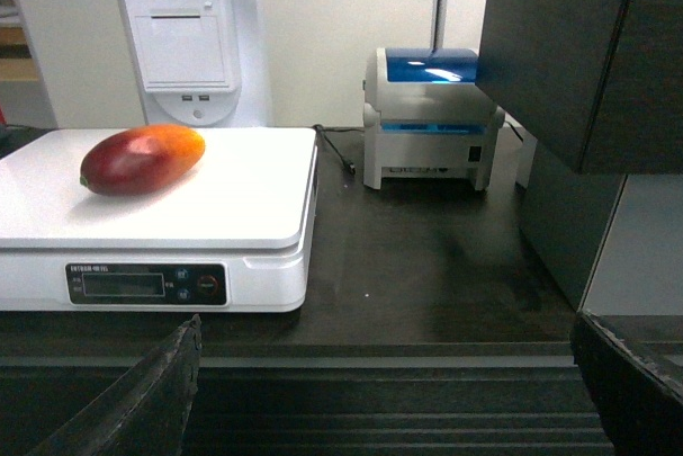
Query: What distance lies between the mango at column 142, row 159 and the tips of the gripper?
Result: 14.1 in.
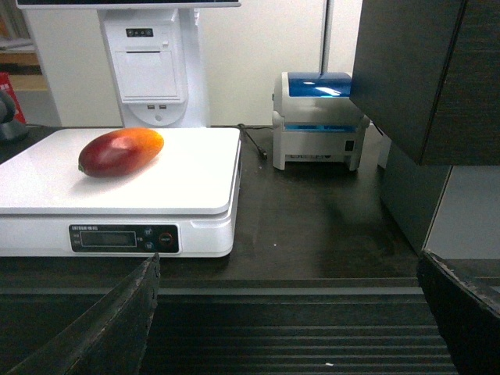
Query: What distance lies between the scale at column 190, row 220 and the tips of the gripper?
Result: 11.2 in.
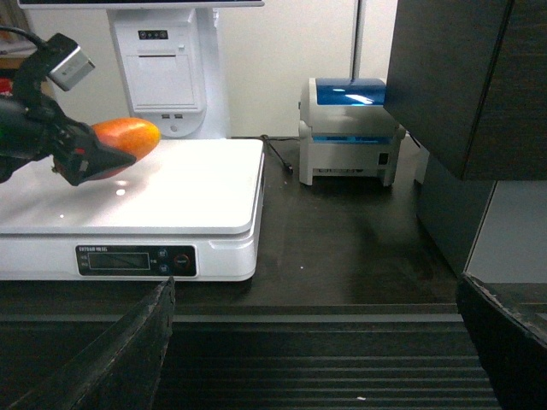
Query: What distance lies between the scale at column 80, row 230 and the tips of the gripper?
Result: 13.6 in.
